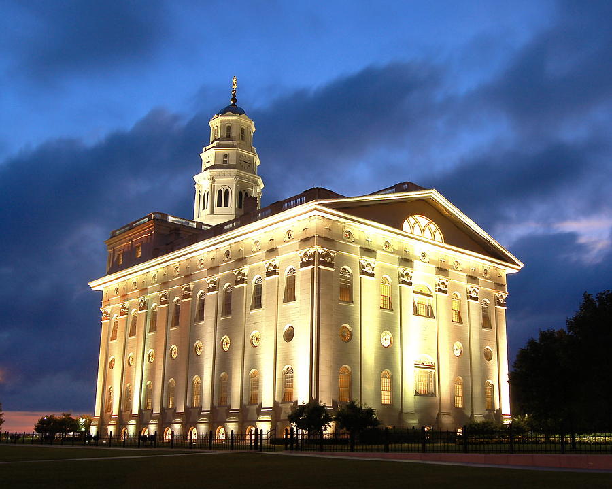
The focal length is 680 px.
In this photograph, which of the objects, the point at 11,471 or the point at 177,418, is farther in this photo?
the point at 177,418

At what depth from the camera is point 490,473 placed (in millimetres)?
18484

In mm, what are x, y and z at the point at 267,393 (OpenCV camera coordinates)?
(-2572, 9968, 45844)

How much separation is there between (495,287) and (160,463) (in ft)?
133

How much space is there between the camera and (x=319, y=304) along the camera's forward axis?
4409 centimetres

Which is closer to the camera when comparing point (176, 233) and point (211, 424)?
point (211, 424)

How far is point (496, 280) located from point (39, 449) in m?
37.8

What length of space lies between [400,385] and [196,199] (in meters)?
35.2

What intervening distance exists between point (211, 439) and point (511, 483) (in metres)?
24.6

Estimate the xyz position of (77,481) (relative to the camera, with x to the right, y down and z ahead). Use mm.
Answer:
(-5439, 5642, 16281)

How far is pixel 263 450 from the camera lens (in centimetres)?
3409

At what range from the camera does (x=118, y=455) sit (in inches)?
1216

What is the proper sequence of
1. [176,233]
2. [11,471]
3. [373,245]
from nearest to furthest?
[11,471] → [373,245] → [176,233]

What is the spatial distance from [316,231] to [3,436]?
4964cm

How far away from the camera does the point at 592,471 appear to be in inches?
748

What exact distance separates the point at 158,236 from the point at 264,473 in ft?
156

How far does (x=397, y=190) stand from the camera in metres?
51.3

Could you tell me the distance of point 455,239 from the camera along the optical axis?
55.3 meters

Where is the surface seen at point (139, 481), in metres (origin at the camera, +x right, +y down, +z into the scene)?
(-3.98, 5.67, 16.41)

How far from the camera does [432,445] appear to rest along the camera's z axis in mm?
34906

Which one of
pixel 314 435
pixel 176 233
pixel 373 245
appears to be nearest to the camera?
pixel 314 435

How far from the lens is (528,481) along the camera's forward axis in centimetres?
1567

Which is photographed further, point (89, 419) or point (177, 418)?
point (89, 419)
